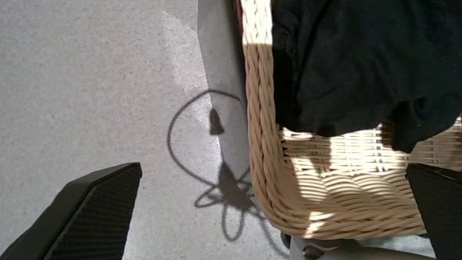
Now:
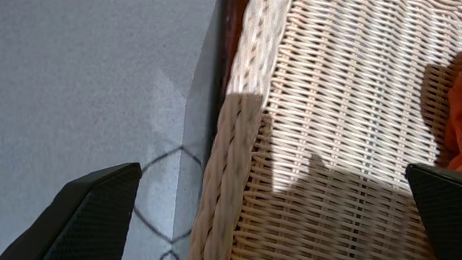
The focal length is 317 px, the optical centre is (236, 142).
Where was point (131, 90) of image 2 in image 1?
[145, 38]
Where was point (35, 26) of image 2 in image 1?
[38, 5]
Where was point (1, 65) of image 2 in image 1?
[25, 52]
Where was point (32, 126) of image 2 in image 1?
[72, 98]
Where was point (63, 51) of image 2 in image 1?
[72, 21]
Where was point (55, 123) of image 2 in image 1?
[90, 89]
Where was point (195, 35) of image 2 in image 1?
out of view
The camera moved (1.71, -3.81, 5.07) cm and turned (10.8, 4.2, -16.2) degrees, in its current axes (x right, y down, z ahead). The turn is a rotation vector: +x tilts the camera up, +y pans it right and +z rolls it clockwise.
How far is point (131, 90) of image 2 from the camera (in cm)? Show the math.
Same point in image 1: (145, 38)
Lens distortion: small
Corrected for the turn = (145, 38) rotated by (-10.8, -4.2, 16.2) degrees = (148, 75)
Disparity in x = 148 - 131 = 17 px
Pixels from centre = 148 - 236 = -88 px
Depth = (focal length * move right - pixels from centre * move ahead) / disparity = (317 * 1.71 - (-88) * 5.07) / 17 = (542.07 - (-446.16)) / 17 = 988.23 / 17 = 58.1 cm
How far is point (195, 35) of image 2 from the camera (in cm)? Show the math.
Same point in image 1: out of view, so can't triangulate
Depth: about 59.2 cm
